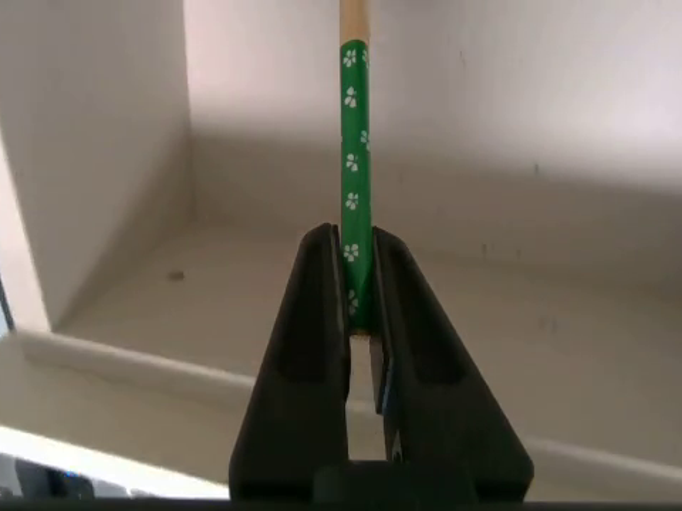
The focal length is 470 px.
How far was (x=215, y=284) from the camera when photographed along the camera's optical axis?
23.7 cm

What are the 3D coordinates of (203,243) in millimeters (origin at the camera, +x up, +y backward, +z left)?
(7, -277, 83)

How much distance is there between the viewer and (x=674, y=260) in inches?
10.84

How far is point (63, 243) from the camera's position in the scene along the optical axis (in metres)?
0.19

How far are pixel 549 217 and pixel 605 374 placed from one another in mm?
103

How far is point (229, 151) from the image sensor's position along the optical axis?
0.961ft

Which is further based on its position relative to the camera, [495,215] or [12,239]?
[495,215]

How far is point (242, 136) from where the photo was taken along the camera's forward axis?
0.947 ft

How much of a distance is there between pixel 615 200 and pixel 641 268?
0.05m

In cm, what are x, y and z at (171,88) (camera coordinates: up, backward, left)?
(9.7, -26.2, 9.8)

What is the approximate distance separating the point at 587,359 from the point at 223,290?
0.17 m

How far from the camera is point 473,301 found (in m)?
0.25

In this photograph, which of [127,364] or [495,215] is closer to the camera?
[127,364]

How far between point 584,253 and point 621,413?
0.12 m

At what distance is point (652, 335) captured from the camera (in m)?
0.24

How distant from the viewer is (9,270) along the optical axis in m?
0.18
